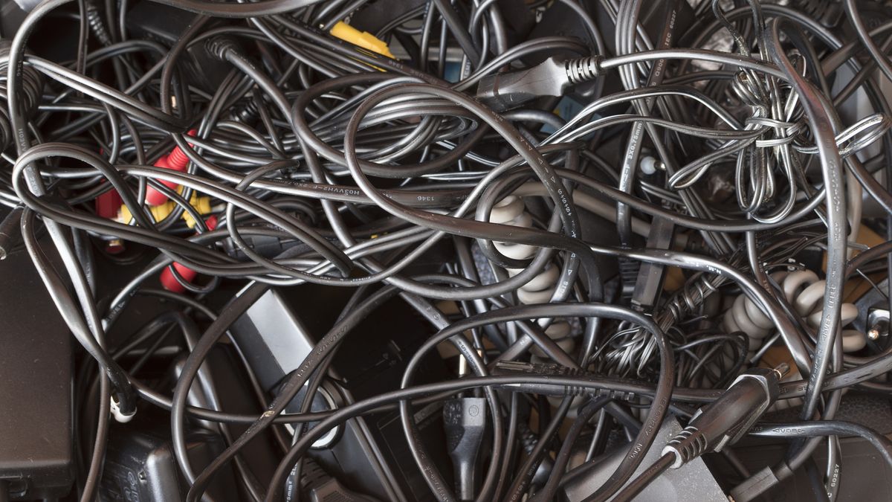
Measure how far the black plug at [536, 81] and the coiled white cord at [540, 281] are from each other. (in centimetres) Round it.
9 centimetres

In this picture, how far from the camera is the red rca connector at [182, 268] (centimetres)? Round it.
50 centimetres

Does the red rca connector at [182, 268] stretch wider than 3 centimetres? Return a boolean.
False

